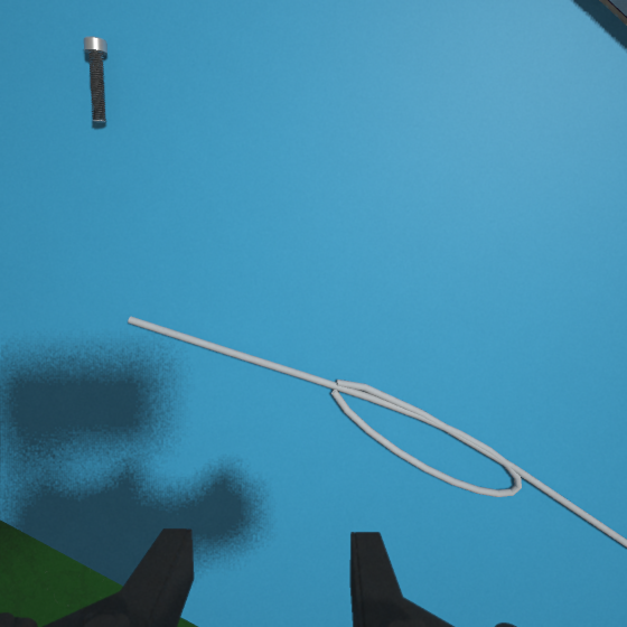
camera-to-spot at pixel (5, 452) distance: 8.5 in
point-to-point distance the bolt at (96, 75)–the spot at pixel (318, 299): 4.5 in
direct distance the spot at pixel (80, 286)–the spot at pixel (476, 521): 7.6 in
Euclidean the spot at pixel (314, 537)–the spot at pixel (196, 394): 3.3 in
